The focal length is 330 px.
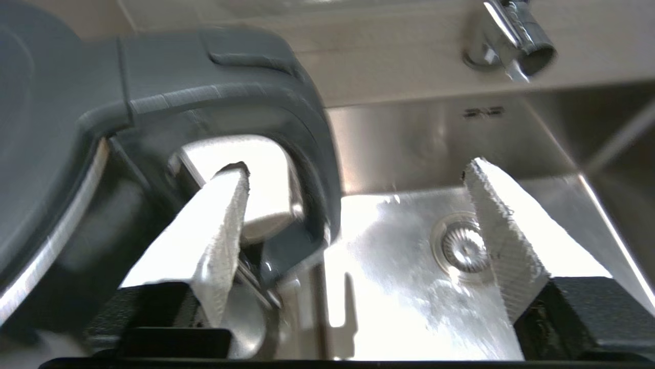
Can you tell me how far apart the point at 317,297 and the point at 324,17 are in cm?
36.6

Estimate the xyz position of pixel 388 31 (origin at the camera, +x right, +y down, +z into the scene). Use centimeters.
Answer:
(7.3, -19.4, 40.0)

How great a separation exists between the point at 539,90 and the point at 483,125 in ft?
0.226

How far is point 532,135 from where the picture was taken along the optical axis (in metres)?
0.442

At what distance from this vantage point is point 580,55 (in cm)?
39.7

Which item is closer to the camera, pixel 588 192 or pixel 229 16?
pixel 229 16

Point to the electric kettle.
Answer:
(215, 97)

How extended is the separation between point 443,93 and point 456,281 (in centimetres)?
27.2

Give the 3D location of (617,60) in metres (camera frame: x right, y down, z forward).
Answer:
(0.347, -0.157, 0.393)

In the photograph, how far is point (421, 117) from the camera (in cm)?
39.8

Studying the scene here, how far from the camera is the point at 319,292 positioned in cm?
47.9

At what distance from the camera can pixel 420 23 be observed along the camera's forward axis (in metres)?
0.395

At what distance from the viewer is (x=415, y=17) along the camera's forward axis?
15.34 inches

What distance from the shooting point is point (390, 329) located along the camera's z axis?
17.92 inches

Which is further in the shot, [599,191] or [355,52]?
[599,191]

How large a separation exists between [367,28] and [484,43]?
0.436 ft

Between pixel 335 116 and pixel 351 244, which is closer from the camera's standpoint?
pixel 335 116

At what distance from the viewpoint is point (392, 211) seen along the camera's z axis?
537mm
